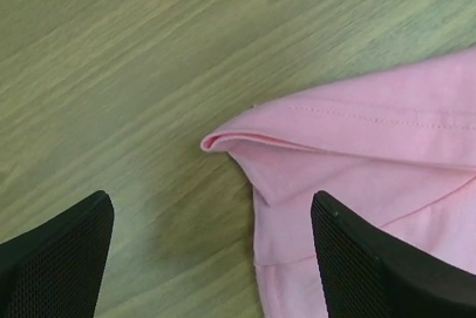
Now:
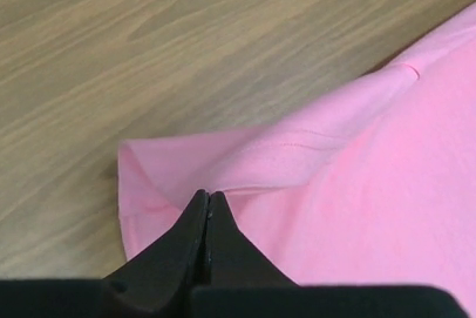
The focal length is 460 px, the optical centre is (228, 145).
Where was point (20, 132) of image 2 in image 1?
[133, 139]
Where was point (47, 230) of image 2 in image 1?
[172, 266]
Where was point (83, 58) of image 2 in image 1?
[209, 32]
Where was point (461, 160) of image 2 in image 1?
out of view
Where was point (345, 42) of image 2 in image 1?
out of view
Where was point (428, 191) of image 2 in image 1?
out of view
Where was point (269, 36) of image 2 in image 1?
out of view
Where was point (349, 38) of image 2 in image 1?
out of view
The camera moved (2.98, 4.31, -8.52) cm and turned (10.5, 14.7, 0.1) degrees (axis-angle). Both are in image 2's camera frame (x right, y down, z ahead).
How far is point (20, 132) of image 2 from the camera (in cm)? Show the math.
Same point in image 1: (133, 139)
Lens distortion: small
With the camera's turn undone = (133, 139) rotated by (-10.5, -14.7, -0.1) degrees = (-3, 228)
Disparity in y = 228 - 132 = 96 px
Pixels from centre = 228 - 145 = 83 px
Depth = (focal length × move down - pixels from centre × move ahead) / disparity = (460 × 4.31 - 83 × (-8.52)) / 96 = (1982.6 - (-707.16)) / 96 = 2689.76 / 96 = 28.0 cm
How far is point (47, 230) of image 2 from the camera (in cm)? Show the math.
Same point in image 1: (172, 266)
Lens distortion: small
With the camera's turn undone = (172, 266) rotated by (-10.5, -14.7, -0.1) degrees = (36, 375)
Disparity in y = 375 - 230 = 145 px
Pixels from centre = 375 - 145 = 230 px
Depth = (focal length × move down - pixels from centre × move ahead) / disparity = (460 × 4.31 - 230 × (-8.52)) / 145 = (1982.6 - (-1959.6)) / 145 = 3942.2 / 145 = 27.2 cm
